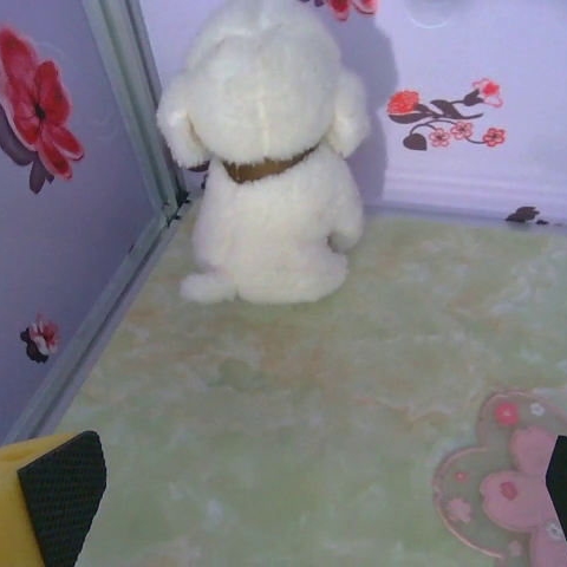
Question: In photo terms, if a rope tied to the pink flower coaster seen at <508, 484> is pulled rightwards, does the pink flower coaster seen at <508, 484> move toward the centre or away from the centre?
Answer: away from the centre

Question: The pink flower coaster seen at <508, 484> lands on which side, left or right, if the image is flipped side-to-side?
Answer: left

